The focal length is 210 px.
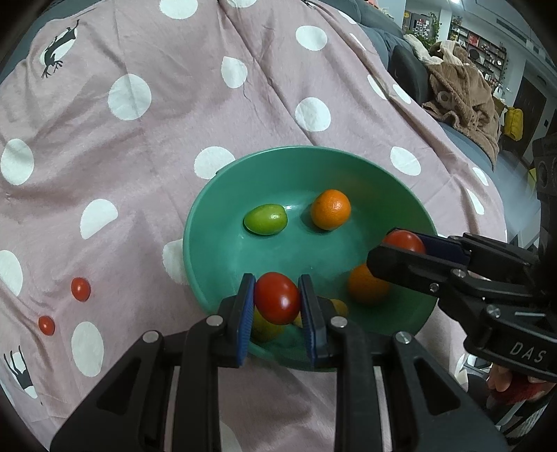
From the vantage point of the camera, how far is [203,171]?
30.8 cm

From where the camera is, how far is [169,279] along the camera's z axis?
0.171 m

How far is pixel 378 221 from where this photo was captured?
0.719ft

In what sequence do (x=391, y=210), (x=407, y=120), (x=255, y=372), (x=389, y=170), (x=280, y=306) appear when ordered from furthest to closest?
1. (x=407, y=120)
2. (x=389, y=170)
3. (x=391, y=210)
4. (x=255, y=372)
5. (x=280, y=306)

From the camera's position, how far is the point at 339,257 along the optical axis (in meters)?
0.220

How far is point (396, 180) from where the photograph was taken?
185 mm

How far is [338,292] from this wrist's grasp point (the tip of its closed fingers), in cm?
9.0

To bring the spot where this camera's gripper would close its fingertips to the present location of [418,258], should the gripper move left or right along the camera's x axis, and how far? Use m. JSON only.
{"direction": "right", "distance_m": 0.065}

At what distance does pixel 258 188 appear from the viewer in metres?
0.224

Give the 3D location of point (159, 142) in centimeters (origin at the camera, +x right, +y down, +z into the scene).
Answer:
(-18.1, -12.8, 26.9)

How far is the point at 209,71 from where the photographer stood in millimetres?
273

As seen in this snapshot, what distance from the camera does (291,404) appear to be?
10.7 centimetres

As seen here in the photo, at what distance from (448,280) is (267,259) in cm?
17.1

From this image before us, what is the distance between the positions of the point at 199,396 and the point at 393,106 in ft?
1.680

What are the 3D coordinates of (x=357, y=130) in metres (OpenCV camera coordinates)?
(0.146, -0.179, 0.346)

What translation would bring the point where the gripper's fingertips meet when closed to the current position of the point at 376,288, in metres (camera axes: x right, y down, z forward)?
(0.084, 0.018, 0.034)

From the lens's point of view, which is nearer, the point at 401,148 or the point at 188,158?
the point at 188,158

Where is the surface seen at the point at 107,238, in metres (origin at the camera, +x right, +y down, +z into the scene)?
(-0.213, 0.014, 0.202)

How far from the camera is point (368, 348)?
0.197ft

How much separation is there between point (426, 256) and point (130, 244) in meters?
0.271

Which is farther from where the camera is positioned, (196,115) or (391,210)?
(196,115)

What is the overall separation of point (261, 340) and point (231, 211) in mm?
125

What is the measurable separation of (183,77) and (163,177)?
0.163 meters

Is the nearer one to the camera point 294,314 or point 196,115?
point 294,314

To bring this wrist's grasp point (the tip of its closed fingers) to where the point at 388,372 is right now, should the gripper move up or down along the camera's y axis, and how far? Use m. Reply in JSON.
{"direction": "down", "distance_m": 0.020}

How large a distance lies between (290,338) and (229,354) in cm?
10.8

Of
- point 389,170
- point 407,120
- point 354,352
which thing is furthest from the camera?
point 407,120
